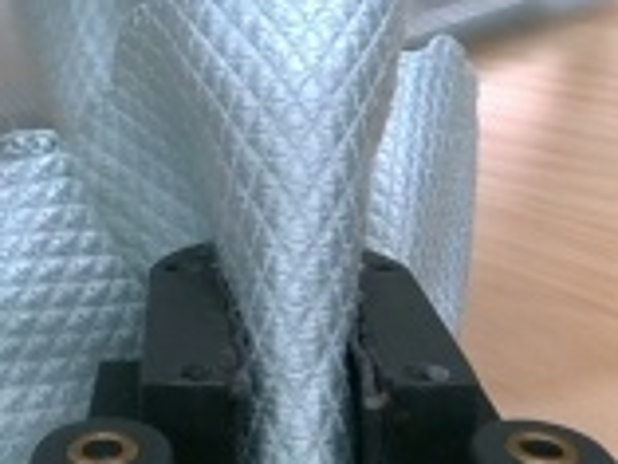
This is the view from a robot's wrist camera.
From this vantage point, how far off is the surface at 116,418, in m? 0.074 m
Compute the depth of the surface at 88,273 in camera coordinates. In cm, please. 10.5 cm
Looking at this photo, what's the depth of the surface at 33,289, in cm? 10.1 cm
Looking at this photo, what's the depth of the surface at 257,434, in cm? 8.1 cm
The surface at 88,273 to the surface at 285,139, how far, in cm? 3.3 cm
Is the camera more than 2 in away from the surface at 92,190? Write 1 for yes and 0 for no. 1
